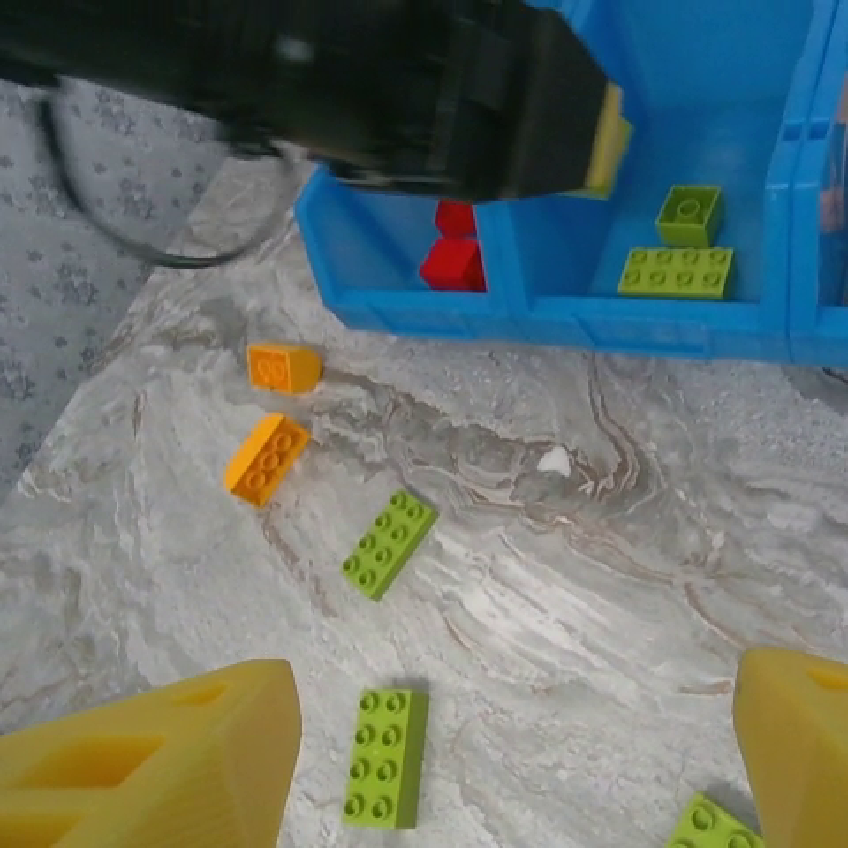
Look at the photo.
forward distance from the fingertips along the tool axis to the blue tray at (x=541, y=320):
308 millimeters
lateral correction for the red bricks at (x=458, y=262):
left
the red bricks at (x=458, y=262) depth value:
469 millimeters
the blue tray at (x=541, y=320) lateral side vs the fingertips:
right
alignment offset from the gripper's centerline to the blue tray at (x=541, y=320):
right: 19 millimeters, down: 41 millimeters
